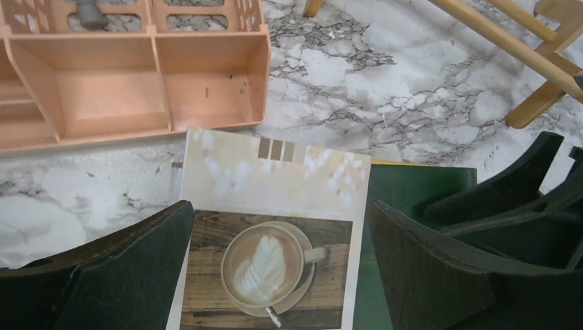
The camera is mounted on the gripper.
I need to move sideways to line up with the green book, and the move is 12.7 cm right.
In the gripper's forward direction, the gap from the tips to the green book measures 10.3 cm.
